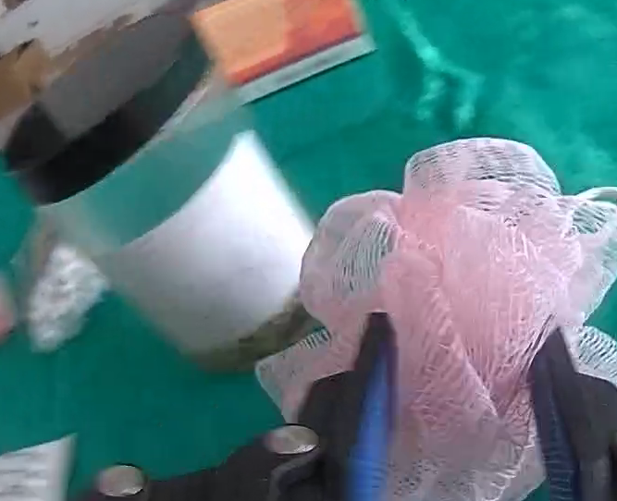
> I want the one farther from the camera, the spot at x=242, y=237 or the spot at x=549, y=304.
the spot at x=242, y=237
> What's the distance to the spot at x=18, y=93 from the camera position in cm?
248.3 cm
> What's the distance between the spot at x=18, y=93 and the spot at x=549, y=304 in cm?
290.6 cm
